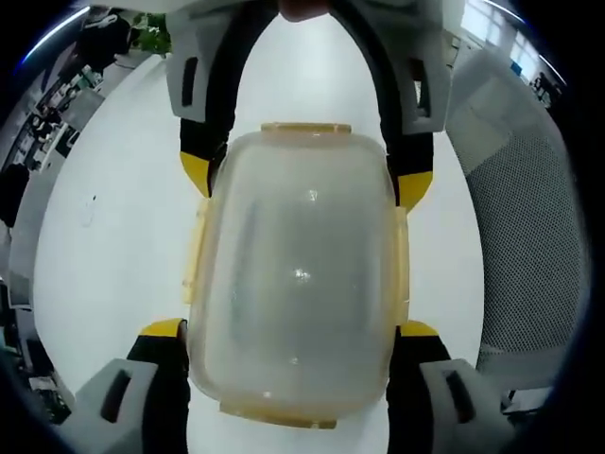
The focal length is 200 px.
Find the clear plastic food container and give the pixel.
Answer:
[298, 274]

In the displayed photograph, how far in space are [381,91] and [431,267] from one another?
0.510 ft

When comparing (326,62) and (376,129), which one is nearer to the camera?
(376,129)

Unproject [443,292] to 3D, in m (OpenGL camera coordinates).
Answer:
(0.136, -0.060, -0.143)

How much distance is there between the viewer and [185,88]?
0.218ft

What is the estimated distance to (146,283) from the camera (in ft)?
0.543

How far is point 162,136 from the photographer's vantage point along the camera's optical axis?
0.789 feet

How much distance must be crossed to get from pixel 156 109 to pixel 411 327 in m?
0.506

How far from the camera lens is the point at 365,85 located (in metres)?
0.247

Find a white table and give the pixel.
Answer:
(104, 246)

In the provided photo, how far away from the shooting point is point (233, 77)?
7.3 centimetres

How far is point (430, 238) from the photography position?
0.528ft

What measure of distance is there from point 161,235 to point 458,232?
0.319 metres

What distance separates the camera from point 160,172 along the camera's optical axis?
213 millimetres

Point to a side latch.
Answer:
[195,265]

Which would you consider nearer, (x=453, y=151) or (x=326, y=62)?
(x=453, y=151)

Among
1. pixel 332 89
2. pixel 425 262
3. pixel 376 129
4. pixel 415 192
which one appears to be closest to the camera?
pixel 415 192

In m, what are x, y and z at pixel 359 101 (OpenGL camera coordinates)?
(0.086, 0.177, -0.230)

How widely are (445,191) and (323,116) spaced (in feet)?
0.558

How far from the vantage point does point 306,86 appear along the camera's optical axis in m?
0.247
